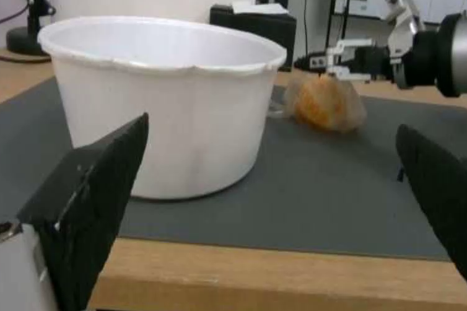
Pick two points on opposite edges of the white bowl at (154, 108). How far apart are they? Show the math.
True size ≈ 17.4 cm
Opposite edges: (61, 97), (264, 121)
Size in pixels = √((264 - 61)² + (121 - 97)²) = 204 px
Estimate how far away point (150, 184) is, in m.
0.246
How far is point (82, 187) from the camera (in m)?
0.078
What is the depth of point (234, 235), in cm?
23.8
